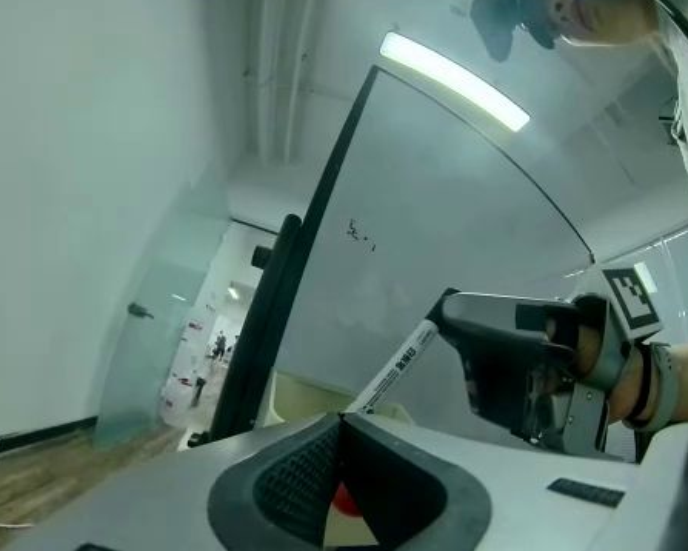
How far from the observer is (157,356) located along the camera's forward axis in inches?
63.89

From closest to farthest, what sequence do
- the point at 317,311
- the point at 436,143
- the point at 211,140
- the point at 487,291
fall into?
the point at 317,311
the point at 487,291
the point at 436,143
the point at 211,140

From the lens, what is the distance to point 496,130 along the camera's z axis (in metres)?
1.954

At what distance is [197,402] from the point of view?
2150 millimetres

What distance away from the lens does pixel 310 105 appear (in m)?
2.321

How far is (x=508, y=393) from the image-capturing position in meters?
0.162

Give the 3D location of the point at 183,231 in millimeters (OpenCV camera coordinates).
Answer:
(-1411, -419, 1826)

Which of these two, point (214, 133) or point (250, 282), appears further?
point (250, 282)

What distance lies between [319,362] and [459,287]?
257 mm

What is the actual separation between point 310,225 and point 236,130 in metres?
2.789

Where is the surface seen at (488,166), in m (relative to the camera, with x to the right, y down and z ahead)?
(0.396, -0.308, 0.566)

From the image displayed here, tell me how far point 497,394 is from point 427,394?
0.122 meters

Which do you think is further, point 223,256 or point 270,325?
point 223,256

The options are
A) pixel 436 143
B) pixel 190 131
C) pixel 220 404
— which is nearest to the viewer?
pixel 220 404

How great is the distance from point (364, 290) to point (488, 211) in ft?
1.289

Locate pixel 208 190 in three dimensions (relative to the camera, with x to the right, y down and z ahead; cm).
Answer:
(-131.8, -86.7, 206.1)

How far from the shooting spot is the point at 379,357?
265 mm

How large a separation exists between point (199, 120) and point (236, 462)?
7.832ft

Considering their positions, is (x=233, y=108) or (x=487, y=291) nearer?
(x=487, y=291)

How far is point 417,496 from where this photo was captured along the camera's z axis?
5.3cm

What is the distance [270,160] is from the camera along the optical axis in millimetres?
2841

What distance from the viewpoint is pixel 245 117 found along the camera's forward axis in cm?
236.6

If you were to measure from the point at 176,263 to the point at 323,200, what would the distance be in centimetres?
207.0
